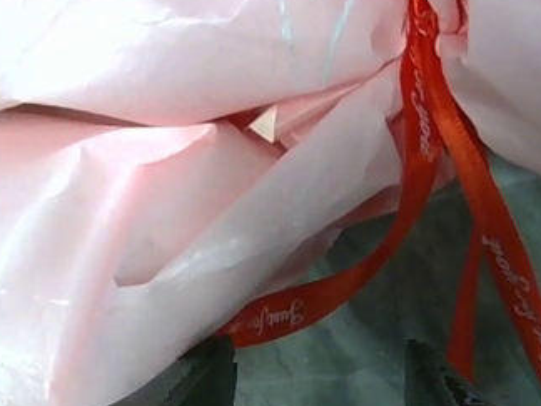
camera-to-pixel 92,107 distance: 0.128 m
camera depth of pixel 424,309: 0.168 m
lens-to-pixel 149,79 distance: 0.125 m
depth at pixel 359,122: 0.125 m
range to pixel 366,296: 0.177 m
farther target (pixel 523,274, pixel 488,29): pixel 523,274
direct distance pixel 424,309–pixel 149,79: 0.084 m
d(pixel 488,29, pixel 92,107): 0.066 m
